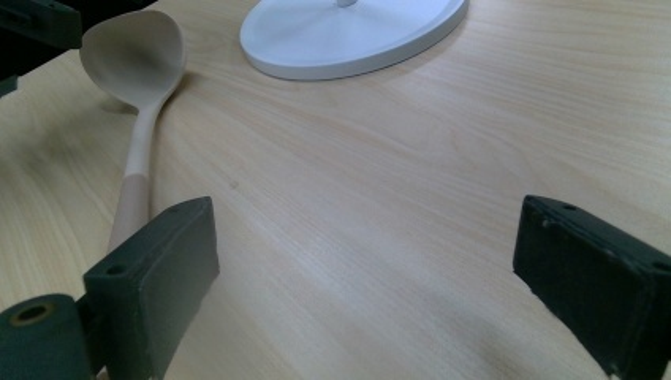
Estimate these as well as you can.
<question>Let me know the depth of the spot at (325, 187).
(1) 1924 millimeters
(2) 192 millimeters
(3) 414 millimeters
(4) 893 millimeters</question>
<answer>2</answer>
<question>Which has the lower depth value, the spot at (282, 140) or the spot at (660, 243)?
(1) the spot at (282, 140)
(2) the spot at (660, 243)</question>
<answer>2</answer>
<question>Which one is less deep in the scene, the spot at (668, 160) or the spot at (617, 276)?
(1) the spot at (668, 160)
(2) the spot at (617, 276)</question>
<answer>2</answer>
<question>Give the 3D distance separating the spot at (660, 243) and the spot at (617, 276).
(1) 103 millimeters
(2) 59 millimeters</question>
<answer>1</answer>
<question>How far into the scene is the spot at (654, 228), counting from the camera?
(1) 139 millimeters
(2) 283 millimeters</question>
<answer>1</answer>
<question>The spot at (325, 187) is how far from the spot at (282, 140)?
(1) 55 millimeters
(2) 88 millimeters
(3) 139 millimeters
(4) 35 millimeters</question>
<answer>1</answer>
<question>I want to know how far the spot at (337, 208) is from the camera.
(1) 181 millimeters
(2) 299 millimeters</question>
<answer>1</answer>
